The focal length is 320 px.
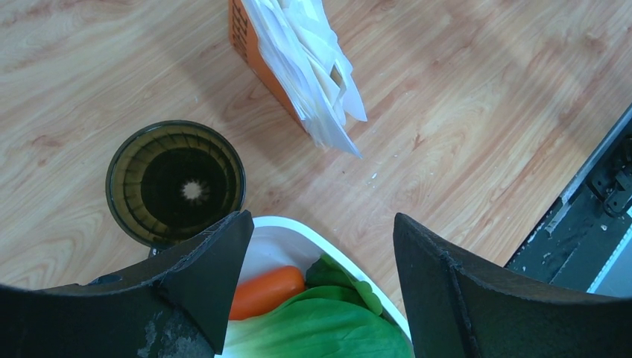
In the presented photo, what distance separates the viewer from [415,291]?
0.381ft

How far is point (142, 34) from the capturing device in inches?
13.31

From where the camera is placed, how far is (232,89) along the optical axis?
35.7 centimetres

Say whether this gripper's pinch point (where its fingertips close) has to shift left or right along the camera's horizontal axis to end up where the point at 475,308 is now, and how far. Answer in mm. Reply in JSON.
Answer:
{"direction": "right", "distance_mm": 36}

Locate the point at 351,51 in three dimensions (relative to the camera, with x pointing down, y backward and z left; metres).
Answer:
(-0.161, -0.395, -0.036)

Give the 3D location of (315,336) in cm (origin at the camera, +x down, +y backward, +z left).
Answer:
(12.5, -26.0, 0.5)

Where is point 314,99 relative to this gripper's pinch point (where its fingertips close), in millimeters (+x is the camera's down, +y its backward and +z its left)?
(-82, -103, 5)

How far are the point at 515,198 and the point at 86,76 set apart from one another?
53.3 cm

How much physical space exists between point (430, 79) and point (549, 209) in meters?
0.253

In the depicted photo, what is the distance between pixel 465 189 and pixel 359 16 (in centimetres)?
25.9

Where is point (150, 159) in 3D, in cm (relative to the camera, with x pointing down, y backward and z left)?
(-1.9, -28.0, 14.9)

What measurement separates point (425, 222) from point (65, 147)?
1.311 ft

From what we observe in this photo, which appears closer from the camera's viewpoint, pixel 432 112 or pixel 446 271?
pixel 446 271

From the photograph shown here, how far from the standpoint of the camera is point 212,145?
27.8 centimetres

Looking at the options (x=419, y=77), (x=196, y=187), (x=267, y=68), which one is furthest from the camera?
(x=419, y=77)

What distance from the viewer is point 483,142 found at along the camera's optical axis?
43.4 centimetres

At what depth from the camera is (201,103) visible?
34.7 cm

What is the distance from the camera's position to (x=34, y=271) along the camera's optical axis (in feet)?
0.977

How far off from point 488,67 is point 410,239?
0.421 m

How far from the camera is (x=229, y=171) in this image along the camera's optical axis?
0.284 meters

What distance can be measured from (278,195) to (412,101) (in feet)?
0.684

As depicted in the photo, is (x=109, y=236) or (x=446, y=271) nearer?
(x=446, y=271)

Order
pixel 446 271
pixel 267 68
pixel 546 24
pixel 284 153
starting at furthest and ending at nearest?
1. pixel 546 24
2. pixel 284 153
3. pixel 267 68
4. pixel 446 271

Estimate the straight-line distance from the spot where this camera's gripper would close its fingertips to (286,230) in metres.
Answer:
0.144

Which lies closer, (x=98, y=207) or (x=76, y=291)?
(x=76, y=291)

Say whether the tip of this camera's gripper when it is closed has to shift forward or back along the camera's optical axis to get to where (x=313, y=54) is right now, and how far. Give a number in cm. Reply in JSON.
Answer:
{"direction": "forward", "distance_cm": 9.4}

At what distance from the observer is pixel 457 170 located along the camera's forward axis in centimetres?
42.0
